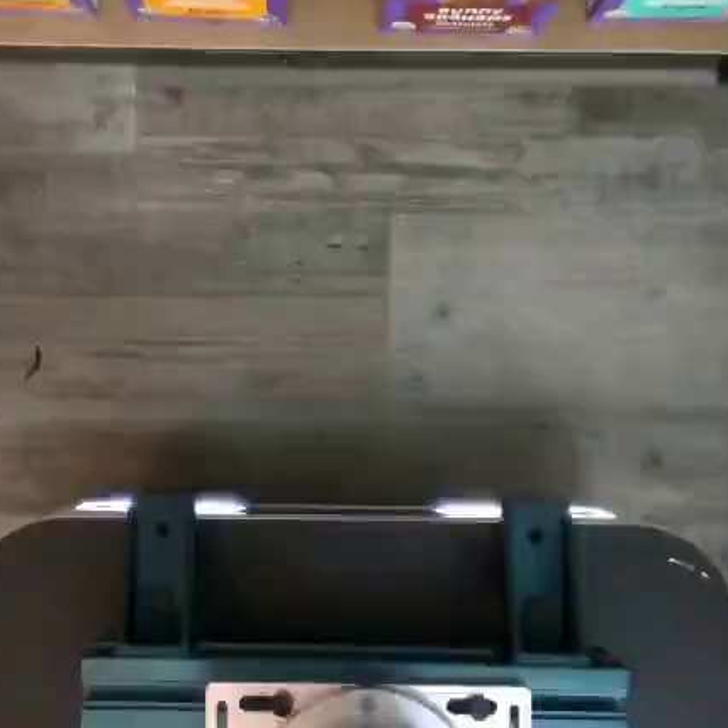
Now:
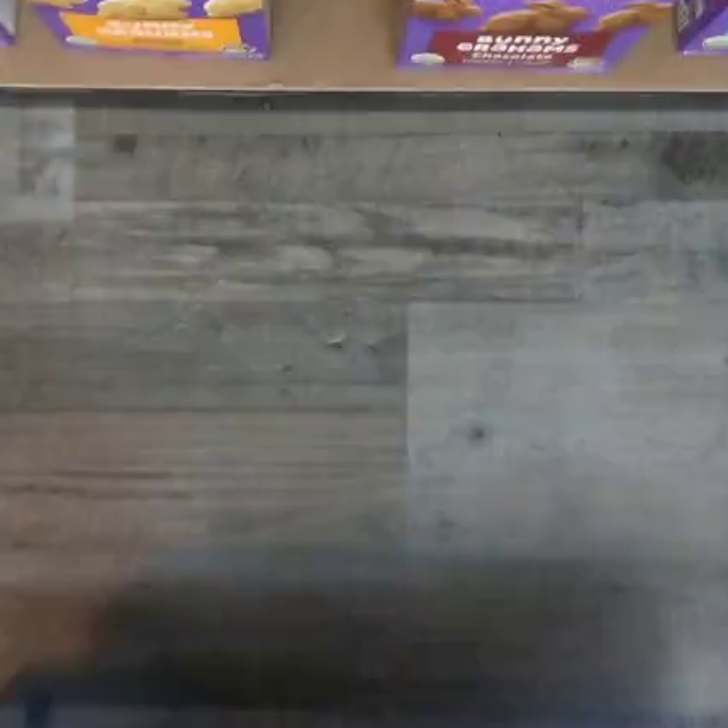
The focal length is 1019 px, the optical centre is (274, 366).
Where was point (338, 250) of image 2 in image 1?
[337, 174]
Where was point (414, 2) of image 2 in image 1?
out of view
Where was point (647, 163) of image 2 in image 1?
[569, 108]
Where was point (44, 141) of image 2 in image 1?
[113, 91]
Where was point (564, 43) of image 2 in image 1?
[500, 13]
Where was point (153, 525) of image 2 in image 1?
[197, 381]
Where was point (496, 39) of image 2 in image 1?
[451, 11]
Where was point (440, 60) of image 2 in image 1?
[412, 27]
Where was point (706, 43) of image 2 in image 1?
[607, 14]
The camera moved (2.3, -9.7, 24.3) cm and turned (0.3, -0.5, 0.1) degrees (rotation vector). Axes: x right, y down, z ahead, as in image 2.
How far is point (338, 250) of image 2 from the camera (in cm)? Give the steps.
Match in image 1: (337, 174)
Lens distortion: small
Without the rotation = (337, 174) rotated by (-0.3, 0.5, -0.1) degrees = (346, 179)
Disparity in y = 179 - 250 = -71 px
Pixels from centre = 179 - 366 = -187 px
Depth = (focal length * move down - pixels from centre * move ahead) / disparity = (1019 * (-9.7) - (-187) * 24.3) / (-71) = (-9884.3 - (-4544.1)) / (-71) = -5340.2 / (-71) = 75.2 cm
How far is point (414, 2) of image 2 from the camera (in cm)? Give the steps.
Match in image 1: out of view, so can't triangulate
Depth ≈ 56.2 cm
